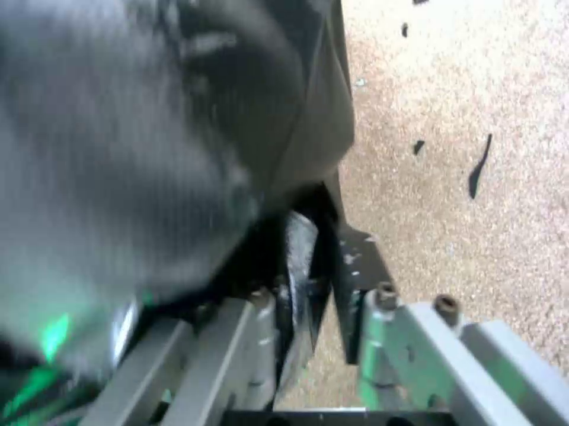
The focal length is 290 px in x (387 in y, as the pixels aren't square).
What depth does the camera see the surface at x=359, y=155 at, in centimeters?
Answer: Around 34.3 centimeters.
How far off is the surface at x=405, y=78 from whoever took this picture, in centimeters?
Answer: Estimated at 34.3 centimeters.
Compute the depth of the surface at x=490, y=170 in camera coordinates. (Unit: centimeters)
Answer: It's roughly 30.2 centimeters from the lens.
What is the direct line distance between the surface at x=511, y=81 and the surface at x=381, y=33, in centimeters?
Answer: Just about 14.8 centimeters.
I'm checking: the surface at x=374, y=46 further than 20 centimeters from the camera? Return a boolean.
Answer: True
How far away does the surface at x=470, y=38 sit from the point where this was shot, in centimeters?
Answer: Maybe 33.0 centimeters.
